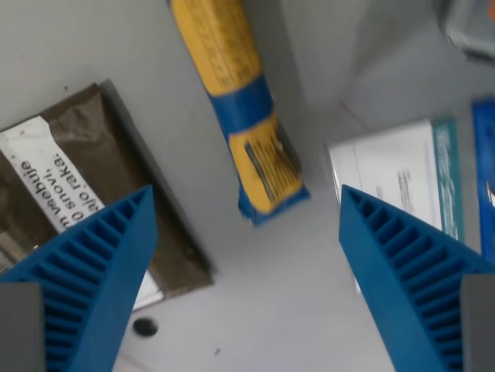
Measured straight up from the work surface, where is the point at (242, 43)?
29 mm
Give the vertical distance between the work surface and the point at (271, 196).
30 mm
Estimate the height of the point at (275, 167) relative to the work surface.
31 mm
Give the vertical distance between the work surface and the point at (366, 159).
0 mm
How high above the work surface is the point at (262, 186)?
31 mm
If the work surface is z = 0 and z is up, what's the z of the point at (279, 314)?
0 mm
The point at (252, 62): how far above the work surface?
28 mm
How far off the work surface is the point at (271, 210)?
29 mm
